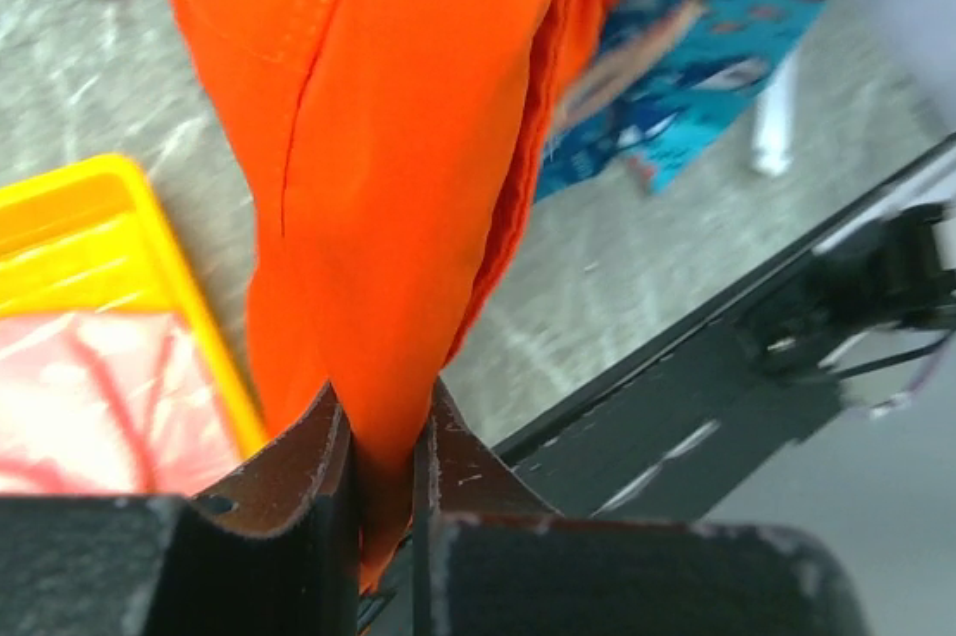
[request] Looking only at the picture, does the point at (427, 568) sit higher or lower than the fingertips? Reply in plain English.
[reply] The point at (427, 568) is lower in the picture.
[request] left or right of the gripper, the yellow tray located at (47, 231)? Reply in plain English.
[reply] To bring the tool in line with the yellow tray located at (47, 231), nudge it left.
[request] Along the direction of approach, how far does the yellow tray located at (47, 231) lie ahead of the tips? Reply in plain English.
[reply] The fingertips would draw level with the yellow tray located at (47, 231) after a forward move of 223 mm.
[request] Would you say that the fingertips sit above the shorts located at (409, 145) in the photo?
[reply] No.
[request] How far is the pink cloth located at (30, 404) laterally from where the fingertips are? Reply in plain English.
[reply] The side-to-side move that centers the gripper on the pink cloth located at (30, 404) is 229 mm left.
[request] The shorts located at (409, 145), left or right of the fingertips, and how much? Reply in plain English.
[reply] The side offset from the fingertips to the shorts located at (409, 145) works out to 4 mm right.
